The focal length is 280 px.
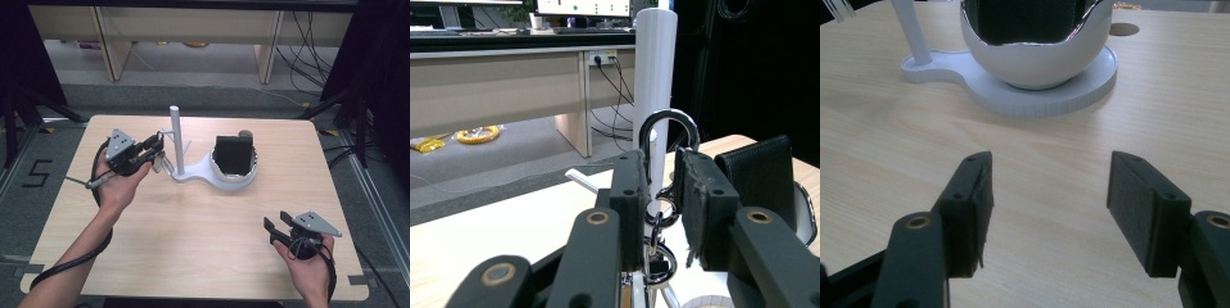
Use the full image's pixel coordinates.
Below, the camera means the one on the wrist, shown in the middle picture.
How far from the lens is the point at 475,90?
1.293 m

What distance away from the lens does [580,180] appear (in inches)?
7.28

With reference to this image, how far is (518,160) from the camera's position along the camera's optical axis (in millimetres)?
1833

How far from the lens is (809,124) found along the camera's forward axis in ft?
3.106

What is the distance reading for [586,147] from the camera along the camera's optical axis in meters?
1.835

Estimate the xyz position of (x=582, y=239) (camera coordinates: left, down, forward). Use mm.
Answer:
(7, 19, 63)

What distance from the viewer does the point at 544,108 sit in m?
1.479

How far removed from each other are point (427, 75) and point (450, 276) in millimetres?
1155

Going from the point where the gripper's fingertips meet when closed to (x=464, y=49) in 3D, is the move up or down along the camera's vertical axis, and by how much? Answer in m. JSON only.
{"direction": "up", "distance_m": 0.362}

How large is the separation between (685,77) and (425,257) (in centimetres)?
134.0

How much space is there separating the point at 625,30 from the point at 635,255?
5.749 ft

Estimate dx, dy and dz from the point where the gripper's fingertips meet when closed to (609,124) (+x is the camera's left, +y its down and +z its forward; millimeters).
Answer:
(59, -229, 2045)

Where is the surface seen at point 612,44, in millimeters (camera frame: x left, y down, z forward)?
(7, -551, 1404)

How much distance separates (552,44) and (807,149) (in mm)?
1109

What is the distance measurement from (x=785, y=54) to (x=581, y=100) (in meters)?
1.011

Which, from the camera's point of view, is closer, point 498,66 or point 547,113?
point 498,66

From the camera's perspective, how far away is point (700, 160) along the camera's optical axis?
94 millimetres

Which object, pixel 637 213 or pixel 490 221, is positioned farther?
pixel 490 221

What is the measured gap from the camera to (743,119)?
4.017ft

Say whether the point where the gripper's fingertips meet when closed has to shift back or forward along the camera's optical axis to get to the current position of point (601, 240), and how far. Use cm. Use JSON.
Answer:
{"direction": "back", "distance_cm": 5.0}

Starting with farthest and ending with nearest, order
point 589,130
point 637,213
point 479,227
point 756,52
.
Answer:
point 589,130
point 756,52
point 479,227
point 637,213

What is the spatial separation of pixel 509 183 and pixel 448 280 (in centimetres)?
139.0

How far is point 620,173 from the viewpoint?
0.090 meters

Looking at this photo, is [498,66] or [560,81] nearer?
[498,66]

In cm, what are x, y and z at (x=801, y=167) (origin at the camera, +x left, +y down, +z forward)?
(-36.0, 2.6, 50.5)

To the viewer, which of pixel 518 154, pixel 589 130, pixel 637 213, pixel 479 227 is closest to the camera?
pixel 637 213

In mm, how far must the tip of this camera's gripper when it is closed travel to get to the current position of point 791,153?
238
